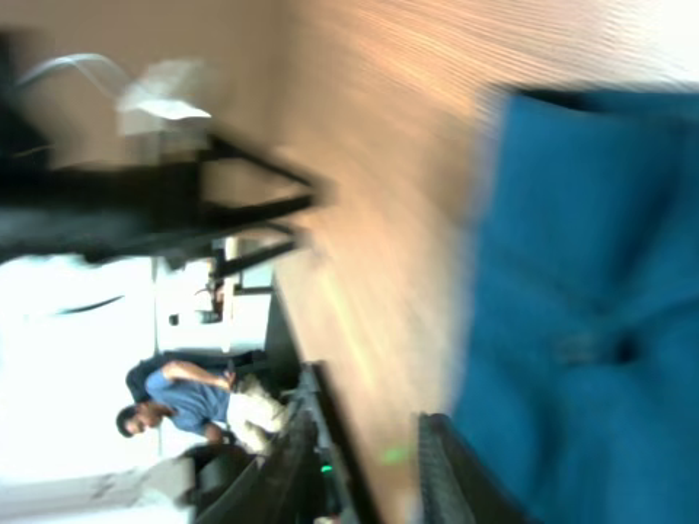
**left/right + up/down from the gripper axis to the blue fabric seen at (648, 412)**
111 mm to the right, then 66 mm down

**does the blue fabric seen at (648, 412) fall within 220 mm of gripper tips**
Yes

